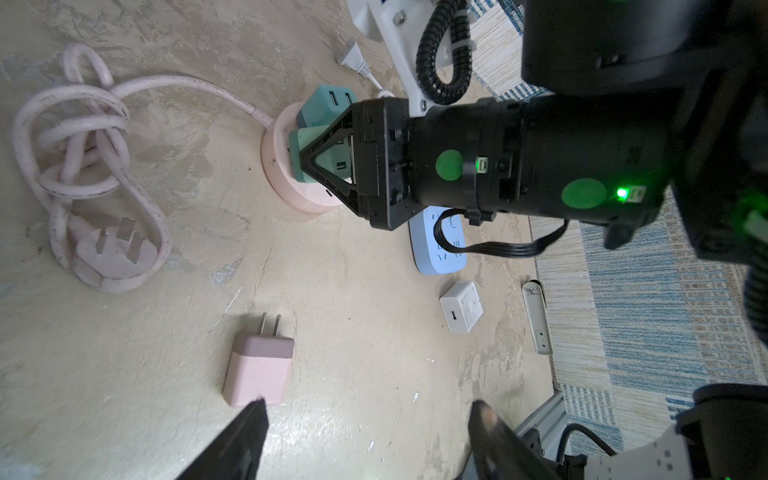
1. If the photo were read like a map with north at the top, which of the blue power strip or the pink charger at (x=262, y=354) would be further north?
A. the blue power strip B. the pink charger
A.
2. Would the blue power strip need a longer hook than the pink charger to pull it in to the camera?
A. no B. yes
B.
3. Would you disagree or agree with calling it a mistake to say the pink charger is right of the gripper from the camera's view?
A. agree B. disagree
A.
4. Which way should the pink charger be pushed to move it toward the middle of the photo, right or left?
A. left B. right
B.
